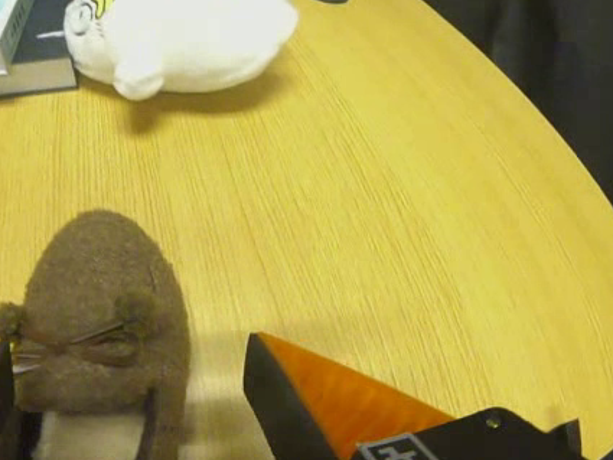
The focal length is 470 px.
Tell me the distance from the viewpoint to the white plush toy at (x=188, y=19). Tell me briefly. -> It's about 12 inches away.
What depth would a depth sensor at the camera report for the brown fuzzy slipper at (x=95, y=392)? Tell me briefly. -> The depth is 7 inches.
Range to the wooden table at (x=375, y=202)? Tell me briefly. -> Looks like 14 inches.
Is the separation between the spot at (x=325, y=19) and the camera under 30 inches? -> yes
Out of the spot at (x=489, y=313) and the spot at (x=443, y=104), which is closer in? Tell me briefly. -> Pretty sure it's the spot at (x=489, y=313).
